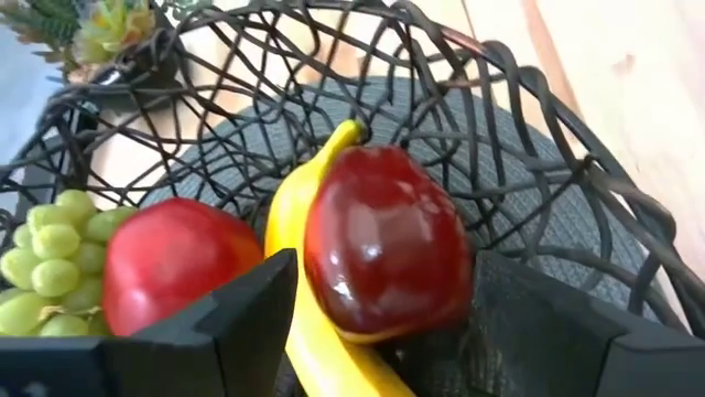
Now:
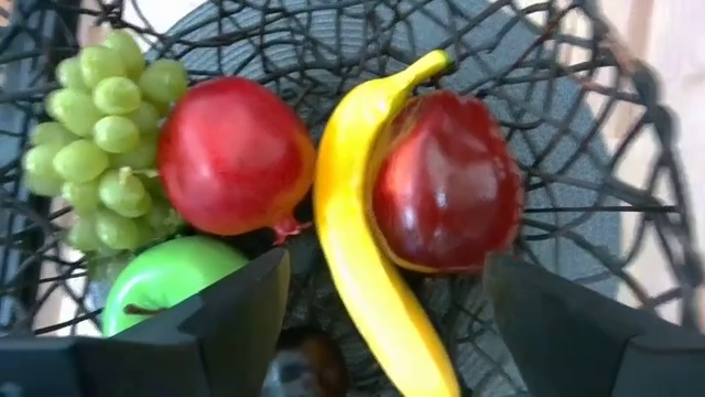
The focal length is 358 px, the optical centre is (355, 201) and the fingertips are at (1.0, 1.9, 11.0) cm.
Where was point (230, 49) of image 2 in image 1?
[183, 184]
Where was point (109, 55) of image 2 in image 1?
[55, 210]
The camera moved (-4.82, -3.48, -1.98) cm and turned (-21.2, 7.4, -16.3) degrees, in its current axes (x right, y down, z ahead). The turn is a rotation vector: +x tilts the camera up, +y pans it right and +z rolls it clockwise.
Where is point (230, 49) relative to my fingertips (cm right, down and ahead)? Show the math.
Match in image 1: (183, 184)
Lens distortion: small
With the camera's turn undone = (183, 184) rotated by (21.2, -7.4, 16.3) degrees = (131, -32)
Parallax in x = 131 − 230 = -99 px
Pixels from centre = 131 − 355 = -224 px
Depth = (focal length × move right − pixels from centre × move ahead) / parallax = (358 × (-4.82) − (-224) × (-1.98)) / (-99) = (-1725.56 − 443.52) / (-99) = -2169.08 / (-99) = 21.9 cm
Right of the camera = (x − centre x) × depth / focal length = (230 − 355) × 21.9 / 358 = -7.6 cm
Down from the camera = (y − centre y) × depth / focal length = (49 − 201) × 21.9 / 358 = -9.3 cm
From the fingertips = (right, down, depth) − fingertips = (-7.6, -9.3, 21.9) − (1.0, 1.9, 11.0) = (-8.6, -11.2, 10.9) cm
Between the fingers? no
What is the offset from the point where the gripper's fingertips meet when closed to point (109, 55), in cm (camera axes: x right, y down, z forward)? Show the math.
Match in image 1: (55, 210)
Lens distortion: small
With the camera's turn undone = (55, 210) rotated by (21.2, -7.4, 16.3) degrees = (-45, -54)
Parallax in x = -45 − 109 = -154 px
Pixels from centre = -45 − 355 = -400 px
Depth = (focal length × move right − pixels from centre × move ahead) / parallax = (358 × (-4.82) − (-400) × (-1.98)) / (-154) = (-1725.56 − 792) / (-154) = -2517.56 / (-154) = 16.3 cm
Right of the camera ≈ -11.3 cm
Down from the camera ≈ -6.8 cm
From the fingertips = (right, down, depth) − fingertips = (-11.3, -6.8, 16.3) − (1.0, 1.9, 11.0) = (-12.3, -8.7, 5.3) cm
Between the fingers? no
